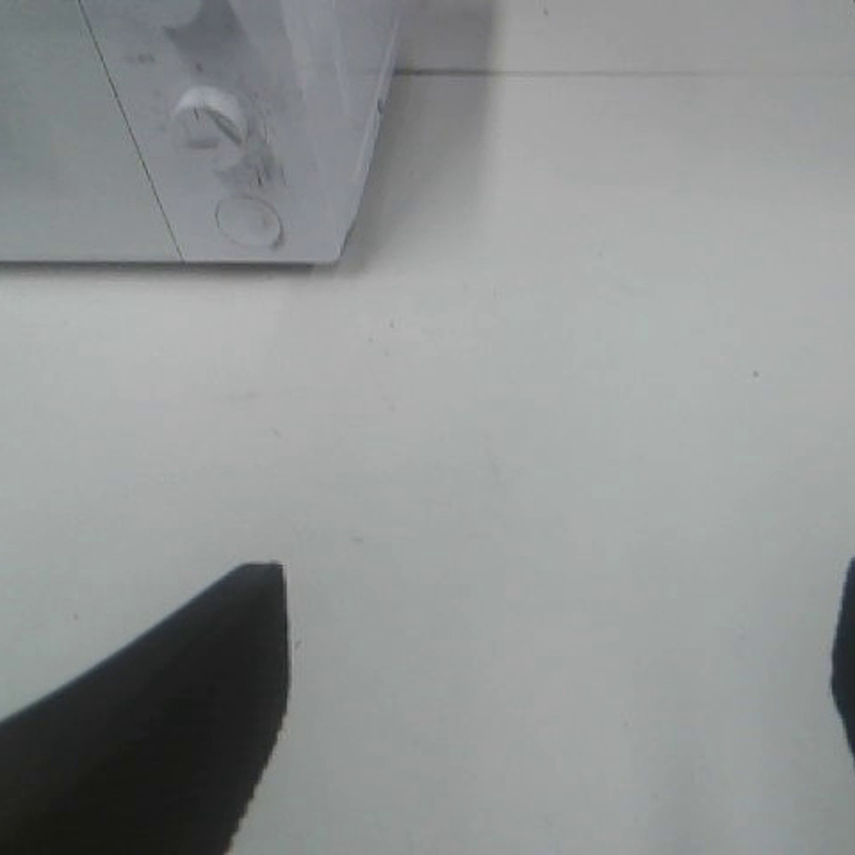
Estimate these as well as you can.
Is the round control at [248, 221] more than 300 mm distant from the gripper fingertips along a straight line? Return a boolean.
Answer:
true
In the frame, is the microwave at [168, 129] left or right of the gripper jaws?
Answer:
left
Does moving the gripper forward 900 mm result in the fingertips passing the microwave at [168, 129]? Return a boolean.
Answer:
true
